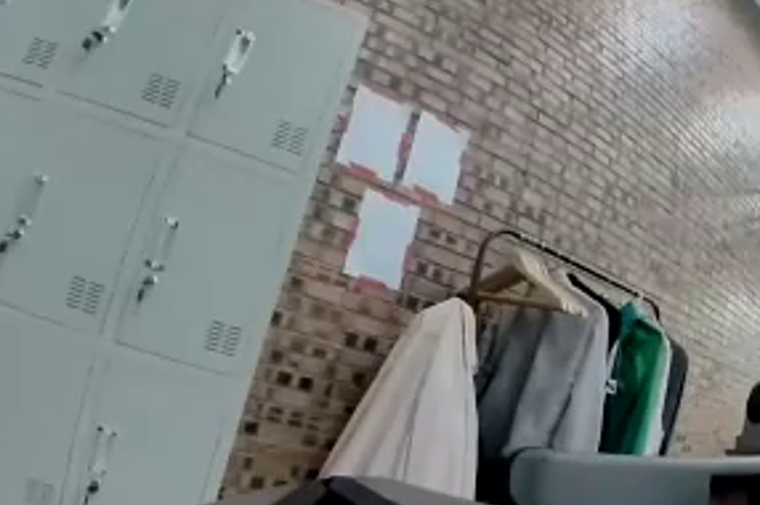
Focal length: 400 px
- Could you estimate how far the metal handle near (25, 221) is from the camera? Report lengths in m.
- It's 0.676 m away.
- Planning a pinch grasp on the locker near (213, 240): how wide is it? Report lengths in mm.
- 290 mm, roughly.
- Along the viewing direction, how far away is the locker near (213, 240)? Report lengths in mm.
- The locker near (213, 240) sits about 787 mm away.
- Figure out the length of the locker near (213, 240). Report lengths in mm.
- Around 418 mm long.
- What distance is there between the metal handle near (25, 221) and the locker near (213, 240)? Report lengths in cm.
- I'd say 38.8 cm.
